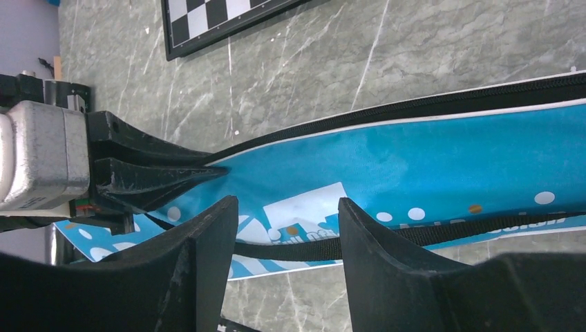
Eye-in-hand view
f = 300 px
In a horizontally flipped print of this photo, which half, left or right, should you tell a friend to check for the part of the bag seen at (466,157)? Left
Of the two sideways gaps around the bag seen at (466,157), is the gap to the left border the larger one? Yes
